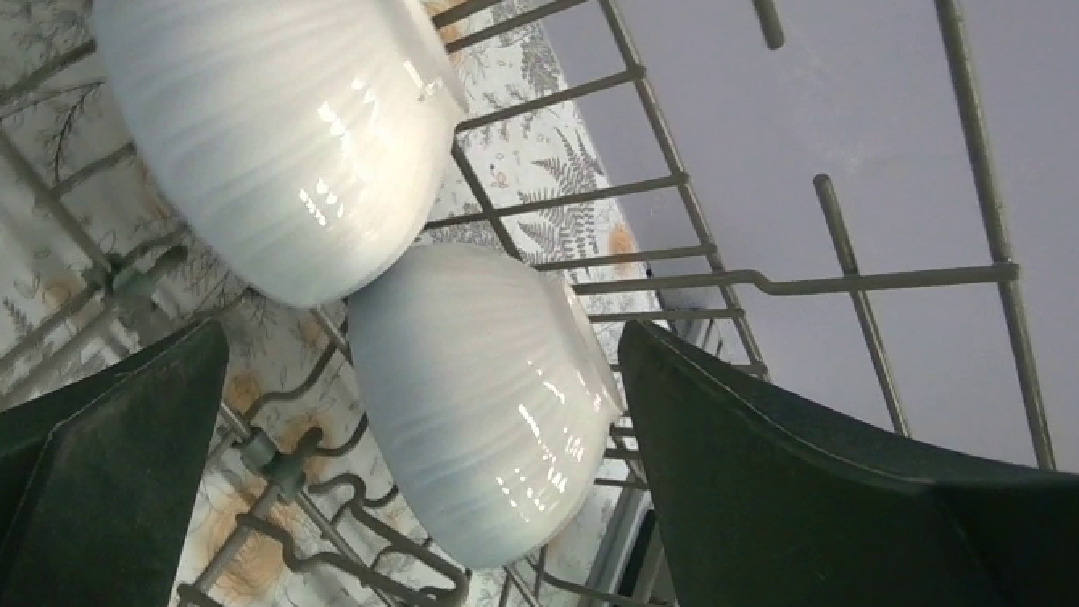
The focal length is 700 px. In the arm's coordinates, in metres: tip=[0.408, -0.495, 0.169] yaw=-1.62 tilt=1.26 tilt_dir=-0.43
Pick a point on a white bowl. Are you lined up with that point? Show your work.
White bowl: pixel (284, 82)
Going straight down, the gripper lands at: (111, 349)
Gap right in the image ≈ -0.024 m (as if seen from straight overhead; perspective puts the point's pixel right of the landing spot)
Gap up in the image ≈ 0.055 m
Image right, in the arm's axes = (cos(yaw), sin(yaw)) = (cos(-1.62), sin(-1.62)) = (-0.049, -0.999)
Image up, in the arm's axes = (-sin(yaw), cos(yaw)) = (0.999, -0.049)
Move = gap right · image right + gap up · image up = -0.024 · (-0.049, -0.999) + 0.055 · (0.999, -0.049) = (0.056, 0.021) m
Goal = tip + move = (0.408, -0.495) + (0.056, 0.021) = (0.464, -0.474) m
Distance to move = √(0.056² + 0.021²) = 0.060 m
Lined up (within 0.02 m)? 0.060 ≥ 0.02, so no
